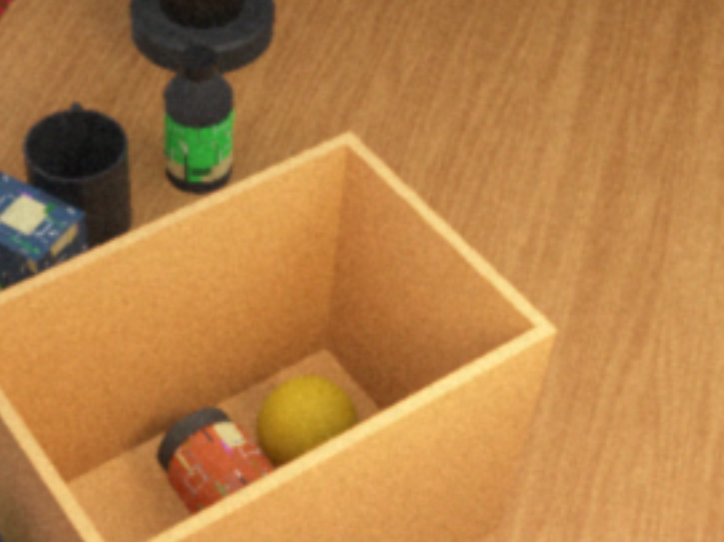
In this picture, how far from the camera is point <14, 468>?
80.8 cm
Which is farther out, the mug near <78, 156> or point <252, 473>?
The mug near <78, 156>
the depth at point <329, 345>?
109.9 cm
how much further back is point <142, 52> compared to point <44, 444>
35.7 cm
